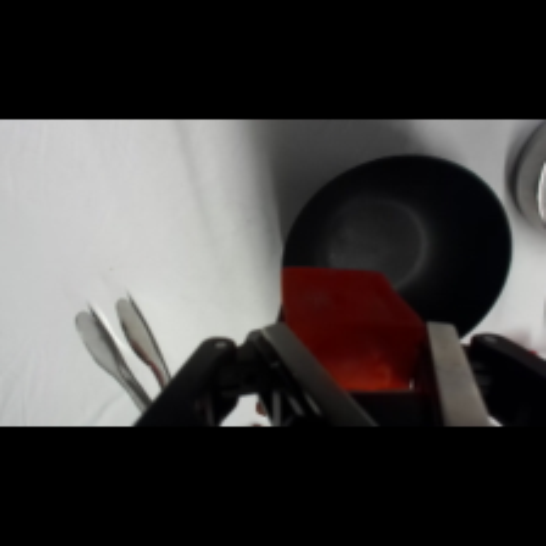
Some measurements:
**Question:** is point (x=106, y=166) behind the red cube at (x=347, y=327) depth-wise
**Answer:** Yes.

**Question:** is point (x=247, y=283) behind point (x=491, y=340) depth-wise
**Answer:** Yes.

**Question:** is point (x=106, y=327) behind point (x=271, y=340) depth-wise
**Answer:** Yes.

**Question:** is point (x=35, y=301) behind point (x=220, y=145) depth-wise
**Answer:** Yes.

**Question:** Length of the straight line joining the red cube at (x=347, y=327) and point (x=106, y=166)?
**Answer:** About 28.5 cm.

